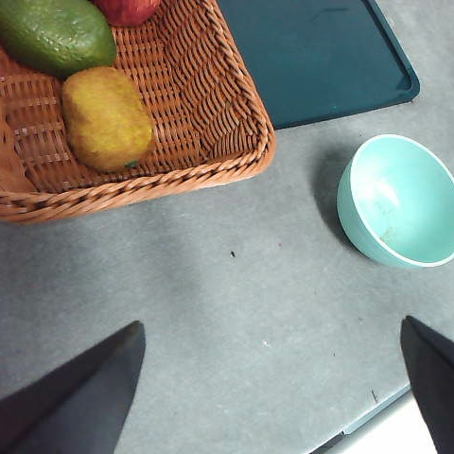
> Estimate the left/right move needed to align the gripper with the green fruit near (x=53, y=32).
0.143 m to the left.
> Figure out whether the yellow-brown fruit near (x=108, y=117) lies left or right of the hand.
Left.
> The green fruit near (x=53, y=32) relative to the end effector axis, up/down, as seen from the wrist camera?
0.091 m up.
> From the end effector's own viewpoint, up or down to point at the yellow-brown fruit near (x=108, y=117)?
Up.
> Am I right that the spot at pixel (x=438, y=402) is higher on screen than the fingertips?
No.
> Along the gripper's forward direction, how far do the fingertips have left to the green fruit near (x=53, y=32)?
0.197 m.
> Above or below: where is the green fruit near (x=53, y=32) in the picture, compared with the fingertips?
Above.
